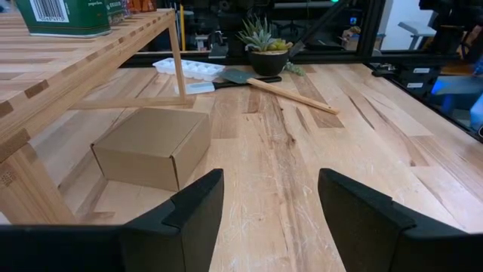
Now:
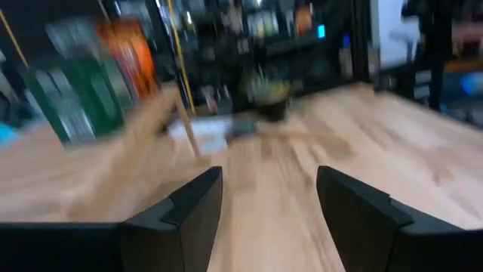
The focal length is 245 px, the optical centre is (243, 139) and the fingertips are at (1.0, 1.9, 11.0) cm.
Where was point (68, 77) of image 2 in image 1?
out of view
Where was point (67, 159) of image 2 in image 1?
[30, 42]
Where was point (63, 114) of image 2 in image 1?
out of view
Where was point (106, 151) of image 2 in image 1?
[81, 47]
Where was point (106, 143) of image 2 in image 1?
[83, 38]
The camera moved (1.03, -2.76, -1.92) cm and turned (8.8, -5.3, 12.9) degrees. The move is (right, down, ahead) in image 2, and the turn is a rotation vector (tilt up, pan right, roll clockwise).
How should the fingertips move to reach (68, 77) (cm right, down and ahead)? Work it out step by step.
Same point in image 1: out of view, so can't triangulate
Depth ≈ 22.3 cm
Right of the camera ≈ -16.2 cm
Down from the camera ≈ -5.7 cm
Offset = (right, down, depth) − fingertips = (-16.2, -5.7, 22.3) − (1.0, 1.9, 11.0) = (-17.2, -7.6, 11.3) cm
Between the fingers? no
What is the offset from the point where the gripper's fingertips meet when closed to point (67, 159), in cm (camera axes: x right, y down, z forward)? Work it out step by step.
Same point in image 1: (30, 42)
Lens distortion: small
Corrected for the turn = (30, 42) rotated by (-8.8, 5.3, -12.9) degrees = (62, 130)
Disparity in y = 130 − 159 = -29 px
Pixels from centre = 130 − 139 = -9 px
Depth = (focal length × move down − pixels from centre × move ahead) ÷ disparity = (245 × (-2.76) − (-9) × (-1.92)) ÷ (-29) = (-676.2 − 17.28) ÷ (-29) = -693.48 ÷ (-29) = 23.9 cm
Right of the camera ≈ -17.4 cm
Down from the camera ≈ 2.0 cm
Offset = (right, down, depth) − fingertips = (-17.4, 2.0, 23.9) − (1.0, 1.9, 11.0) = (-18.4, 0.1, 12.9) cm
Between the fingers? no
